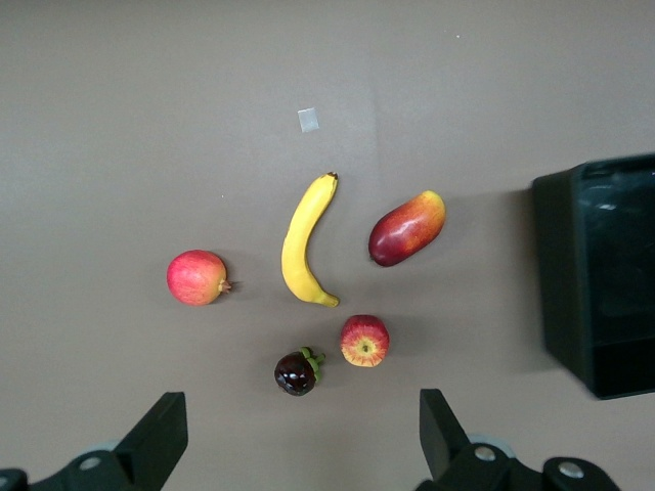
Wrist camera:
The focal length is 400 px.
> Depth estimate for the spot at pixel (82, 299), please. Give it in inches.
Around 24 in
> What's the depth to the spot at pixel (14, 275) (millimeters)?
Around 601 mm
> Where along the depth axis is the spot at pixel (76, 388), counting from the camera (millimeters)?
Around 627 mm
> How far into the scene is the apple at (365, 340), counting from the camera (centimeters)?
Around 54 cm
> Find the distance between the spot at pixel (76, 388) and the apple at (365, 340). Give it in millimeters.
Around 472 mm
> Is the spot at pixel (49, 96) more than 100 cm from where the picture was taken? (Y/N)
N
